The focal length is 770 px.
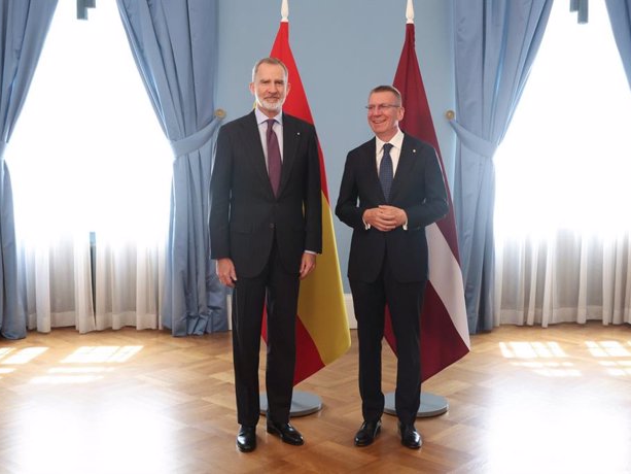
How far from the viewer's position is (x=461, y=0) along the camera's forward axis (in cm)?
518

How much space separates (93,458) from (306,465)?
2.66 ft

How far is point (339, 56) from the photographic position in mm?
5275

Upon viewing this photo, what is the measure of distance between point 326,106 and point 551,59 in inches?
63.3

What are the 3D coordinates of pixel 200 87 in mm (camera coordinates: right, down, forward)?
(-759, -986, 5110)

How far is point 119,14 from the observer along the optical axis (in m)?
5.02

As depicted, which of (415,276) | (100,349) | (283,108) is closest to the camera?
(415,276)

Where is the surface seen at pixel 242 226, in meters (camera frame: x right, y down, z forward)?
(-0.28, -0.04, 2.99)

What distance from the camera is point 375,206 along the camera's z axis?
10.1 ft

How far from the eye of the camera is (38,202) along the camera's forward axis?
5087mm

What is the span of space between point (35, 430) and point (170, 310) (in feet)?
6.40

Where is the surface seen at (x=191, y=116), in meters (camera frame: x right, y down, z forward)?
(-0.82, -0.79, 5.13)

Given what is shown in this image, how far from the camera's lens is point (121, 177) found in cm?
517

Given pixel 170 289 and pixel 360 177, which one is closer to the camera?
pixel 360 177

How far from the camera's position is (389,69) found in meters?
5.31

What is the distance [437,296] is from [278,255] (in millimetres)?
840

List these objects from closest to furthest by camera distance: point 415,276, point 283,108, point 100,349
point 415,276, point 283,108, point 100,349

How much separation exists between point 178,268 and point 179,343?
53 cm

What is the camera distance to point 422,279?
3.04m

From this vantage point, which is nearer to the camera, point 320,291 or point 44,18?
point 320,291

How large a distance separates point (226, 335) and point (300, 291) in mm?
1736

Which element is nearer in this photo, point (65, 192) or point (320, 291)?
point (320, 291)

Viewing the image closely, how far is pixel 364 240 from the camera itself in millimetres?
3058
